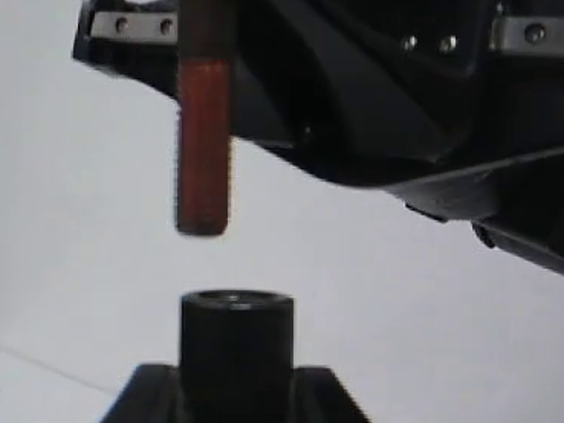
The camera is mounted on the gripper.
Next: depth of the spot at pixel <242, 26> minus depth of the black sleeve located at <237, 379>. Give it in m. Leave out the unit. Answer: 0.037
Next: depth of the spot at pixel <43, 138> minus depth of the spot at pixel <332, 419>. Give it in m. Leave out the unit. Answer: 0.641
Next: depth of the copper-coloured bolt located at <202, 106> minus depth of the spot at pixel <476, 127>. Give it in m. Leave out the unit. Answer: -0.049
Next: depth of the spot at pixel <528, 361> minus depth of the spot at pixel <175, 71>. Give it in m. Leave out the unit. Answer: 0.453
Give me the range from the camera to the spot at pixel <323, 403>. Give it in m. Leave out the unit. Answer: 0.102
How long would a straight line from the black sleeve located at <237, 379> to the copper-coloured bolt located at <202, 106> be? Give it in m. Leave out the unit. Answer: 0.042
